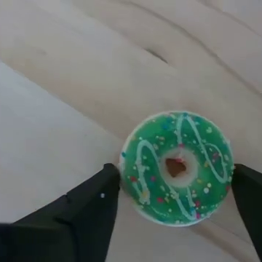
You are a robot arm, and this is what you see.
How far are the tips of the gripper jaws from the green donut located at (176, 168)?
about 0.5 in
